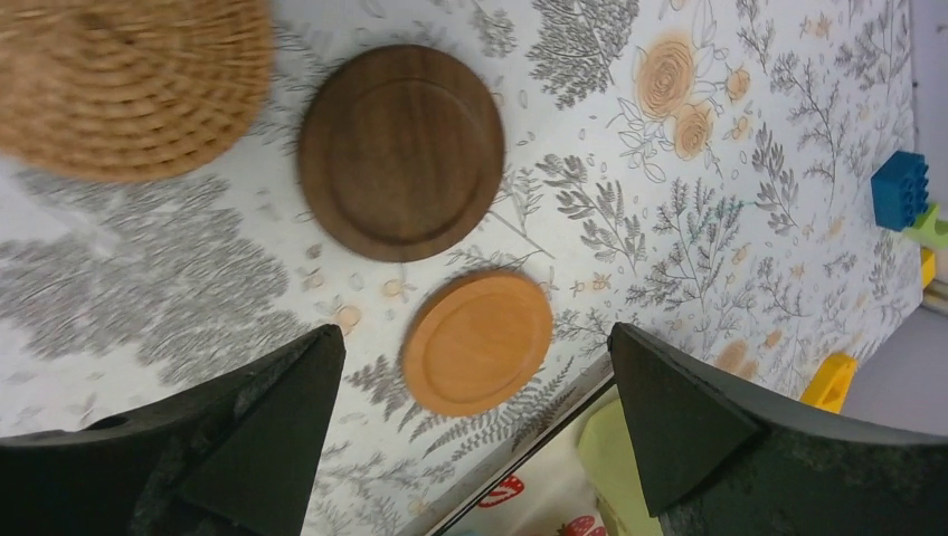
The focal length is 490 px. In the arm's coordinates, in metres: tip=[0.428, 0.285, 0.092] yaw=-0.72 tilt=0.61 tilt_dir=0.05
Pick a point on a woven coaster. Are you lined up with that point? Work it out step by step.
Woven coaster: pixel (136, 77)
Spot straight below the gripper: (396, 244)
Gap right in the image ≈ -0.078 m
Gap up in the image ≈ 0.072 m
Image right, in the arm's axes = (cos(yaw), sin(yaw)) = (cos(-0.72), sin(-0.72)) = (0.752, -0.659)
Image up, in the arm's axes = (-sin(yaw), cos(yaw)) = (0.659, 0.752)
Move = gap right × image right + gap up × image up = -0.078 × (0.752, -0.659) + 0.072 × (0.659, 0.752) = (-0.011, 0.106) m
Goal = tip + move = (0.428, 0.285) + (-0.011, 0.106) = (0.417, 0.391) m
Length of the move = √((-0.011)² + 0.106²) = 0.107 m
Lined up (within 0.02 m)? 0.107 ≥ 0.02, so no
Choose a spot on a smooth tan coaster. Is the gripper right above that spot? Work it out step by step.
Smooth tan coaster: pixel (482, 329)
Spot straight below the gripper: (396, 244)
Gap right in the image ≈ 0.042 m
Gap up in the image ≈ -0.058 m
Image right, in the arm's axes = (cos(yaw), sin(yaw)) = (cos(-0.72), sin(-0.72)) = (0.752, -0.659)
Image up, in the arm's axes = (-sin(yaw), cos(yaw)) = (0.659, 0.752)
Move = gap right × image right + gap up × image up = 0.042 × (0.752, -0.659) + (-0.058) × (0.659, 0.752) = (-0.007, -0.071) m
Goal = tip + move = (0.428, 0.285) + (-0.007, -0.071) = (0.421, 0.214) m
Length of the move = √((-0.007)² + (-0.071)²) = 0.071 m
Lined up (within 0.02 m)? 0.071 ≥ 0.02, so no
